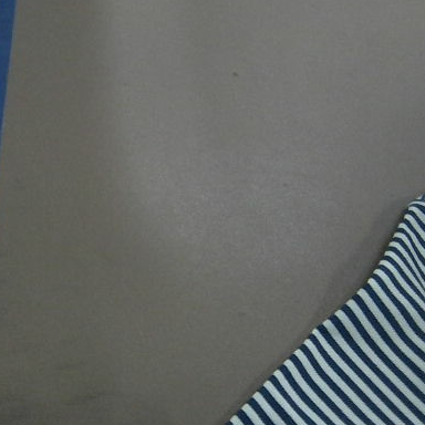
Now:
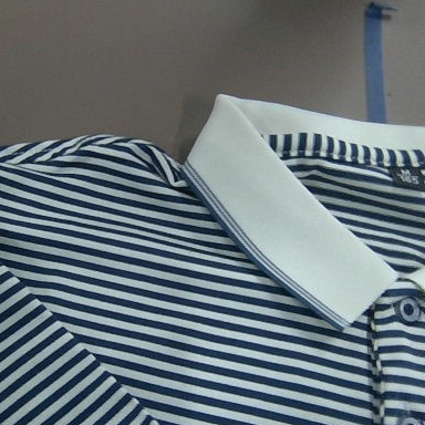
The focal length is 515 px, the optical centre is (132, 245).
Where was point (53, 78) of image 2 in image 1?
out of view
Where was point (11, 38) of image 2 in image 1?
[384, 86]
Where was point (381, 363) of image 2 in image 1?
out of view
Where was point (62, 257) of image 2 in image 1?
out of view
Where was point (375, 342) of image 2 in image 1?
out of view
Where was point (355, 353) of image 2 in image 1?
out of view
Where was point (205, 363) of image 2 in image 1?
out of view
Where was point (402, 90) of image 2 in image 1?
out of view
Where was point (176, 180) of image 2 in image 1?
out of view
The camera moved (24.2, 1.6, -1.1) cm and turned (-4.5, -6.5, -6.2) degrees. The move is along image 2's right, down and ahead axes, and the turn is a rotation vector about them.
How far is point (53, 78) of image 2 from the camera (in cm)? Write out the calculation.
In image 1: out of view, so can't triangulate
Depth by eye ~ 26.0 cm
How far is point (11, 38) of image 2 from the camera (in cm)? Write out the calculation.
In image 1: (384, 86)
Lens distortion: small
With the camera's turn undone = (384, 86) rotated by (4.5, 6.5, 6.2) degrees = (489, 62)
Parallax in x = 489 - 11 = 478 px
Pixels from centre = 489 - 132 = 357 px
Depth = (focal length * move right - pixels from centre * move ahead) / parallax = (515 * 24.2 - 357 * (-1.1)) / 478 = (12463 - (-392.7)) / 478 = 12855.7 / 478 = 26.9 cm
